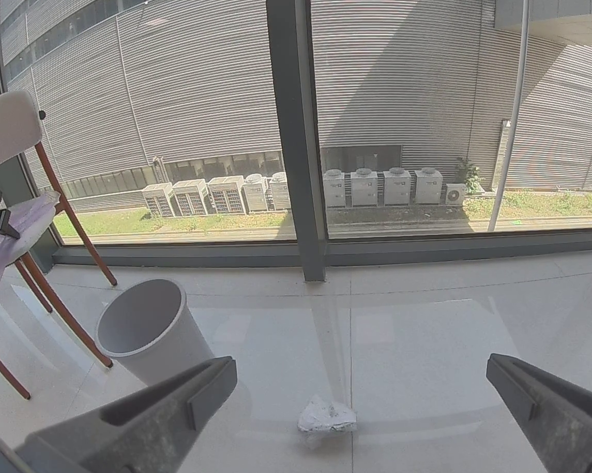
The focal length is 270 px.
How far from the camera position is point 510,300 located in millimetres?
619

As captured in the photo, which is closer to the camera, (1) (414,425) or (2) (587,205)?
(1) (414,425)

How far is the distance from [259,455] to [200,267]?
0.693 meters

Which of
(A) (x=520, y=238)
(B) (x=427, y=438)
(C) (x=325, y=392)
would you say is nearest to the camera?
(B) (x=427, y=438)

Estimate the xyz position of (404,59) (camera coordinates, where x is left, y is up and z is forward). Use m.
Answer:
(-0.268, 0.479, 0.592)

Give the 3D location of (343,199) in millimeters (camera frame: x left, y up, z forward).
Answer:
(-152, 120, 860)

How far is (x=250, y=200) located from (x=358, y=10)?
2.187ft

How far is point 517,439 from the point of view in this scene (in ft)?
1.111

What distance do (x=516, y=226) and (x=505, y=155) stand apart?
11.97 inches

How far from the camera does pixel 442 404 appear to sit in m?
0.461

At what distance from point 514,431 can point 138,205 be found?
1.380 m

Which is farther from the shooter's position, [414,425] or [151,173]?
[151,173]

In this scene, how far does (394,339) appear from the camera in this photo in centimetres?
63.1

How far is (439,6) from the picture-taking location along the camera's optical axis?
1.607ft

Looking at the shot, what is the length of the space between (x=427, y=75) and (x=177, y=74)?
74.2cm

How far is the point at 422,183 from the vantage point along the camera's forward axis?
77.9 cm

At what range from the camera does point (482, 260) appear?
78.4 cm

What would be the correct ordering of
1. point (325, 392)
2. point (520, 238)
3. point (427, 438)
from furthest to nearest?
point (520, 238) → point (325, 392) → point (427, 438)

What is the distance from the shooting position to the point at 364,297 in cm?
77.2

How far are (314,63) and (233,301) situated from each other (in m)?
0.740

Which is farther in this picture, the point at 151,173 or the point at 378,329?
the point at 151,173

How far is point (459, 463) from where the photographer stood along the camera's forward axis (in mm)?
352

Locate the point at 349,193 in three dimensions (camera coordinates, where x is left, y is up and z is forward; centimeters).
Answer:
(-16.8, 13.9, 84.6)
